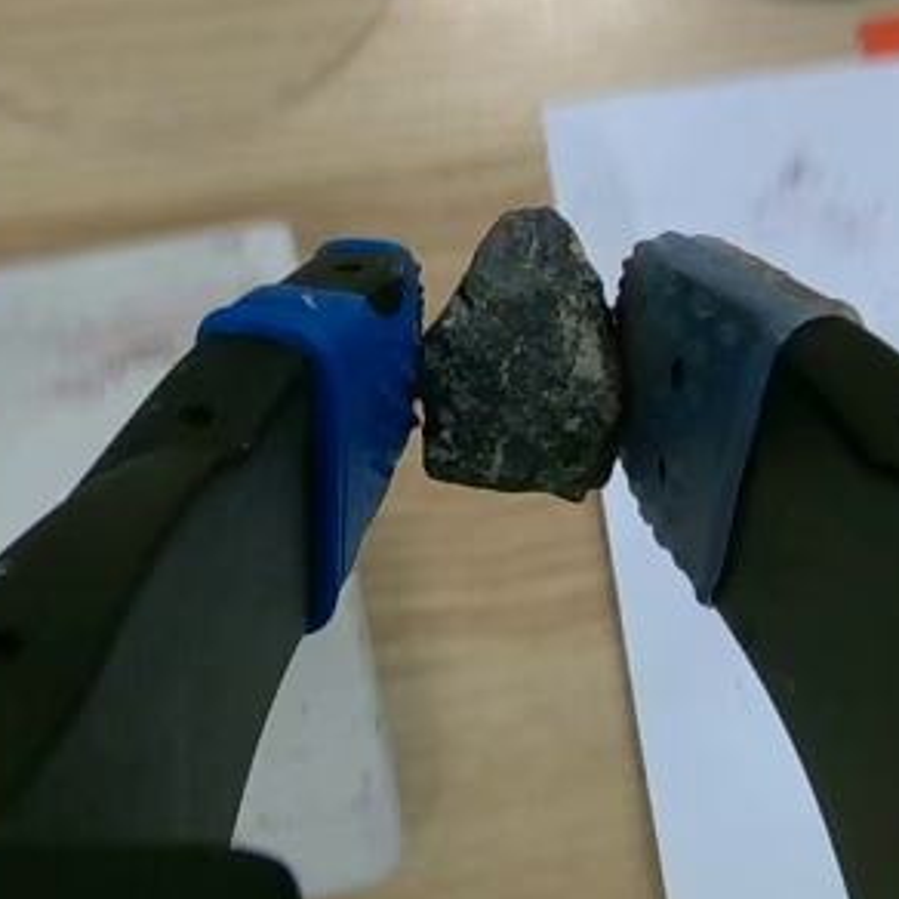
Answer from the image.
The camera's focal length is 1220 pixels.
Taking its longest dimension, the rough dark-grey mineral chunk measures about 3.1 cm.
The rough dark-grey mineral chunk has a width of 2.1 cm.
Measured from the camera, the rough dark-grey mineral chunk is 12.6 cm away.
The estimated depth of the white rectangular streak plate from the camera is 17.5 cm.
